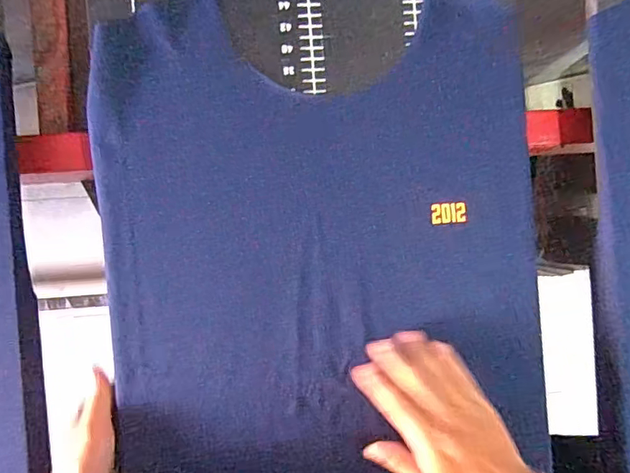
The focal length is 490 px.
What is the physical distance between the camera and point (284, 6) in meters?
0.464

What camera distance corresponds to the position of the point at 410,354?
44.6 centimetres

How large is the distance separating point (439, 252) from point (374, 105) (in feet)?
0.497

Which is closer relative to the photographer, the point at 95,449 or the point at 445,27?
the point at 95,449

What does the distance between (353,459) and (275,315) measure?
14.8 centimetres

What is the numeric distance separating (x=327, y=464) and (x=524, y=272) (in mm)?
256

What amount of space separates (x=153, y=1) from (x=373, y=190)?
26.2 cm

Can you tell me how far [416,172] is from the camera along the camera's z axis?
469 millimetres

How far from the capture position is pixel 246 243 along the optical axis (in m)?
0.467

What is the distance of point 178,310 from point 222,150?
15.4 cm

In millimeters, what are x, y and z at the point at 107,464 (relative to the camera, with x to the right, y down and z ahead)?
(-188, 206, 434)

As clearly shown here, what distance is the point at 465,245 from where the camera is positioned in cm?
47.1

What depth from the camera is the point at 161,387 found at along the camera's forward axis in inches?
17.51

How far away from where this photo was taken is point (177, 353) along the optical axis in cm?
45.1

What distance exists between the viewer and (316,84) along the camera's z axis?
46.5 cm

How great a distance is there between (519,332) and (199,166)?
1.111ft

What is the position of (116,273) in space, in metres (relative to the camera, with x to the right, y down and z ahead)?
(-0.178, 0.033, 0.437)

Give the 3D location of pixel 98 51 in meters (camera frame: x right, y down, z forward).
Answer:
(-0.189, -0.161, 0.432)

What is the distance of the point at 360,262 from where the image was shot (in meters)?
0.467
